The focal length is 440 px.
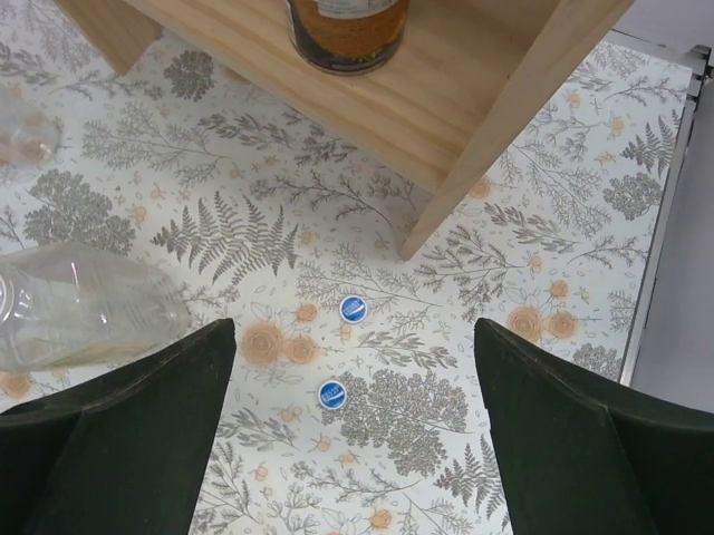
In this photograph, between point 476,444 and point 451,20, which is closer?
point 451,20

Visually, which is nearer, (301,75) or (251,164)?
(301,75)

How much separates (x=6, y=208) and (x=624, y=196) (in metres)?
0.683

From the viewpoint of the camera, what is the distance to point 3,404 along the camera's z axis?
1.442ft

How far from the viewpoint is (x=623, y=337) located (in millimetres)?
471

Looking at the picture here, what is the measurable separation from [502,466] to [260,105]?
470mm

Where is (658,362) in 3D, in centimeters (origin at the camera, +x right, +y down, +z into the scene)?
(31.7, 9.5, 45.6)

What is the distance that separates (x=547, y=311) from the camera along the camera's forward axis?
471 millimetres

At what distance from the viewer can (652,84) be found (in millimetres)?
514

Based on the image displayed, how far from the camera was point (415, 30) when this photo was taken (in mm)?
275

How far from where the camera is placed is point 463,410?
454mm

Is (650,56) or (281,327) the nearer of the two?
(281,327)

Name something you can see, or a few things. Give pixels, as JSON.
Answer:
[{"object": "larger clear bottle", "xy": [78, 307]}, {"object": "wooden shelf", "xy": [491, 134]}]

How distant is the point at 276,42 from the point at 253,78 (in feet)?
0.085

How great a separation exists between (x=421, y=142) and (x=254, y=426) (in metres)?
0.329

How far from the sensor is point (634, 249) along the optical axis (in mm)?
485

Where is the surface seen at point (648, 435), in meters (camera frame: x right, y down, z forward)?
(0.040, 0.022, 0.060)

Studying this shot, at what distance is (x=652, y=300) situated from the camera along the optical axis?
0.480 meters
